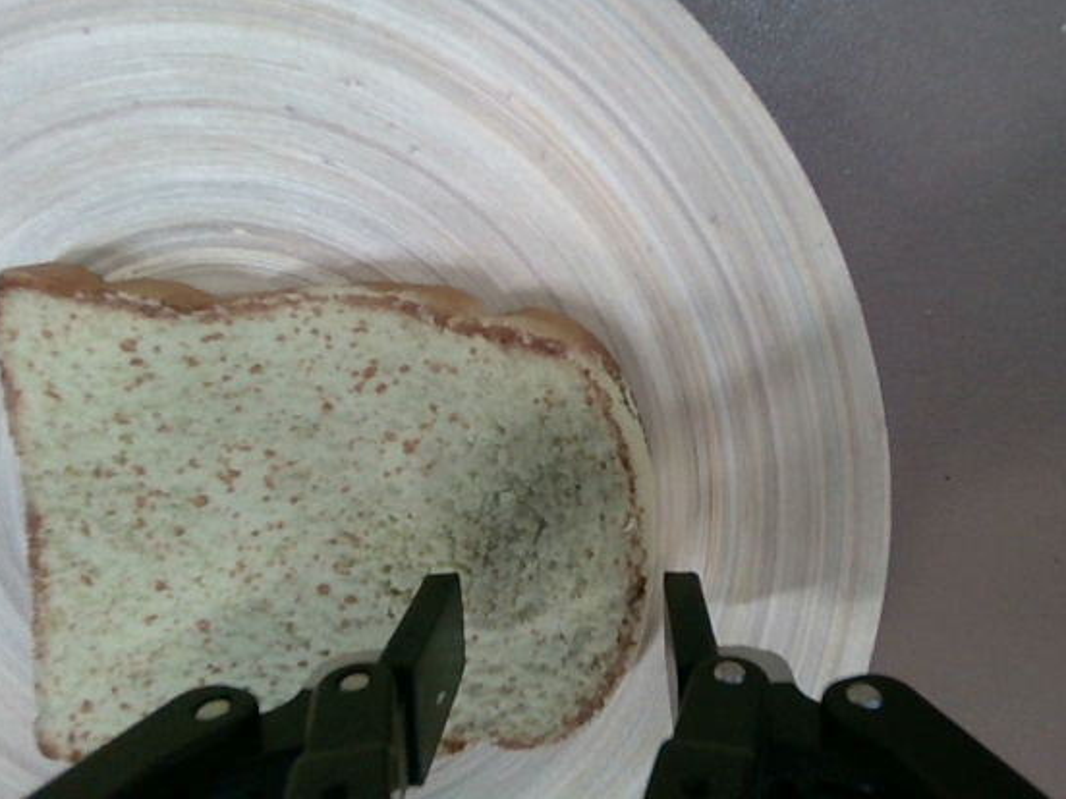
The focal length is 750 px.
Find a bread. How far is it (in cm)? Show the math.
Pixel: (279, 491)
Endpoints: (26, 514), (652, 501)
Apparent size = √((652 − 26)² + (514 − 501)²) = 626 px
Physical size ≈ 14.2 cm
Distance = focal length × physical size / apparent size = 750 × 14.2 / 626 = 17.0 cm
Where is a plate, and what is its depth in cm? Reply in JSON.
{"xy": [568, 124], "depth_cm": 15.1}
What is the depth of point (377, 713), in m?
0.107
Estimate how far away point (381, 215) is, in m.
0.165
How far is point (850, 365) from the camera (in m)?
0.150
